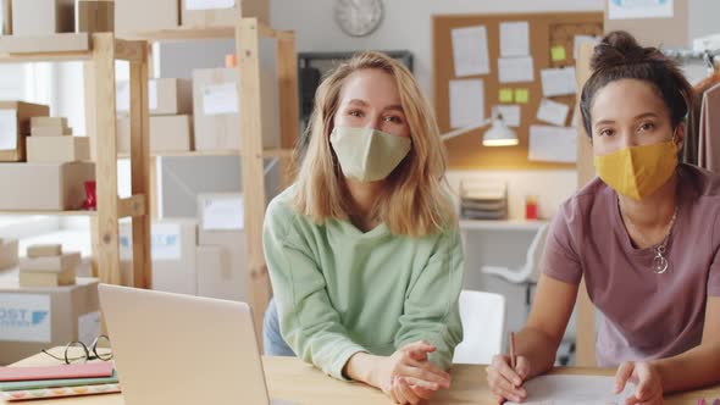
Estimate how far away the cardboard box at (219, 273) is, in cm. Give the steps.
Edge pixels: (236, 237), (236, 301)
Real size ~ 29.3 cm
Apparent size = 301 - 237 = 64 px
Focal length ~ 830 px
Distance = focal length * real size / apparent size = 830 * 29.3 / 64 = 380.0 cm
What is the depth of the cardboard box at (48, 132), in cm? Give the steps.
Edge pixels: (30, 131), (72, 131)
Real size ~ 14.3 cm
Apparent size = 72 - 30 = 42 px
Distance = focal length * real size / apparent size = 830 * 14.3 / 42 = 282.6 cm
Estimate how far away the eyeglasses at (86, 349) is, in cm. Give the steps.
Edge pixels: (41, 352), (108, 336)
Real size ~ 13.3 cm
Apparent size = sqrt((108 - 41)**2 + (352 - 336)**2) = 69 px
Distance = focal length * real size / apparent size = 830 * 13.3 / 69 = 160.0 cm
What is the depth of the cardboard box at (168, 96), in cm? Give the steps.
Edge pixels: (148, 97), (192, 97)
Real size ~ 19.4 cm
Apparent size = 192 - 148 = 44 px
Distance = focal length * real size / apparent size = 830 * 19.4 / 44 = 366.0 cm
